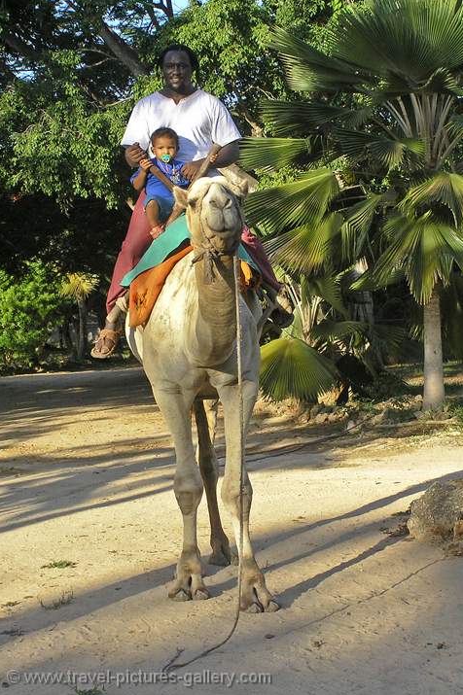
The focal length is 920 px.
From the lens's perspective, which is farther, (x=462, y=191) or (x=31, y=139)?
(x=31, y=139)

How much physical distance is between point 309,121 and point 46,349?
103ft

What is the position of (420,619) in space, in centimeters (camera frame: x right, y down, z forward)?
(99, 142, 478)

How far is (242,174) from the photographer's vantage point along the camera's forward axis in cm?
503

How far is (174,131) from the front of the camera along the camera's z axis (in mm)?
6036

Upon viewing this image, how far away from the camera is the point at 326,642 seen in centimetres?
448

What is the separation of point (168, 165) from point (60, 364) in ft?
115

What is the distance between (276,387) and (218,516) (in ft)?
23.2

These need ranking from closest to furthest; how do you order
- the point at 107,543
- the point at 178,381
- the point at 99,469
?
the point at 178,381, the point at 107,543, the point at 99,469

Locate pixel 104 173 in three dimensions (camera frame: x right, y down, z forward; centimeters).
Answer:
(-225, -309, 1627)

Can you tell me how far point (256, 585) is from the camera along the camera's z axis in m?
5.11

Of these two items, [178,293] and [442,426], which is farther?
[442,426]

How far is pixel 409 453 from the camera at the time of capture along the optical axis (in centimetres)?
1154

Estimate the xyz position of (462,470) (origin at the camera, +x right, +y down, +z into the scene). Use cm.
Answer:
(237, 127, 941)

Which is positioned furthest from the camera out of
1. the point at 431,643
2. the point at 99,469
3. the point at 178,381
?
the point at 99,469

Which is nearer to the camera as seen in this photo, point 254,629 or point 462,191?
point 254,629

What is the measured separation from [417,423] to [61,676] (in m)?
10.00

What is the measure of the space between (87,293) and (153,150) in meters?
35.1

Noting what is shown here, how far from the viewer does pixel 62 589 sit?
5.64m

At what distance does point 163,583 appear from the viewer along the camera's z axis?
568 cm

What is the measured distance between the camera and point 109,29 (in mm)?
17613

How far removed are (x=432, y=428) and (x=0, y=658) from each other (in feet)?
31.8

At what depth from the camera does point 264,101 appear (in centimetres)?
1312
